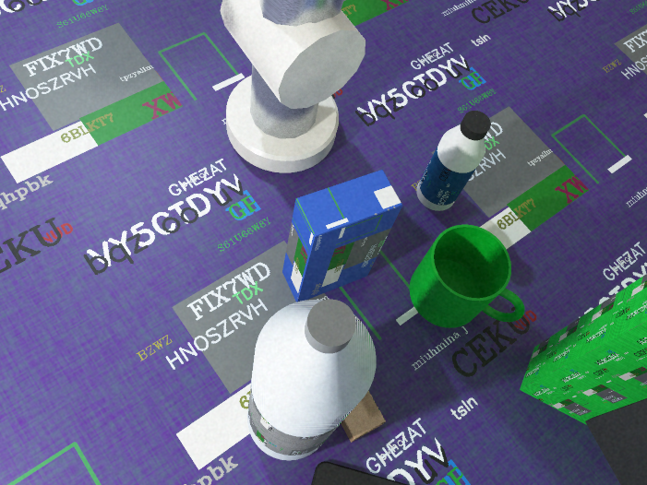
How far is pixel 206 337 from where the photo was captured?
681mm

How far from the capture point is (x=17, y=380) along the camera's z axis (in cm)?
63.8

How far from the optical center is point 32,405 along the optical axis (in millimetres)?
629

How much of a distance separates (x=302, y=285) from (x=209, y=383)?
0.464 ft

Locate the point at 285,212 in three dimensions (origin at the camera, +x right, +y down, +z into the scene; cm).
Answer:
(-4.6, -3.6, 76.1)

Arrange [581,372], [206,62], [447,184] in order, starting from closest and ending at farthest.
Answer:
[581,372]
[447,184]
[206,62]

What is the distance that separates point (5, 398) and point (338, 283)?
360 mm

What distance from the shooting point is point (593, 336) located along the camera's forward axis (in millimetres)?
573

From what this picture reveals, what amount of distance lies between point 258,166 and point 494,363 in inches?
14.43

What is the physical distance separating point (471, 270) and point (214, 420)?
34.3cm

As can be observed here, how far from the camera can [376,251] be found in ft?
2.195

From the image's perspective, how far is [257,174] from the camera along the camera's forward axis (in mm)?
778

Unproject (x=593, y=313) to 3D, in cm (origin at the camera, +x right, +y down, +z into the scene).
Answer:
(26.2, 6.8, 59.9)

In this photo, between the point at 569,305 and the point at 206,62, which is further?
the point at 206,62

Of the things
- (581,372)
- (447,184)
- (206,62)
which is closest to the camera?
(581,372)

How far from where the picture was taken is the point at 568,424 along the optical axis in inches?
27.21

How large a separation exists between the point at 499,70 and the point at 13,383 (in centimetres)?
74.3

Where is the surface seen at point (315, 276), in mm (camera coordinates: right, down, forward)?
(-9, 35, 653)

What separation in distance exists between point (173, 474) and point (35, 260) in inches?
10.97

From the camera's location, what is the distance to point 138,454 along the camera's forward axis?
622mm

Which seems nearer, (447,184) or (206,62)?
(447,184)

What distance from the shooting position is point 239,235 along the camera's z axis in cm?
73.9
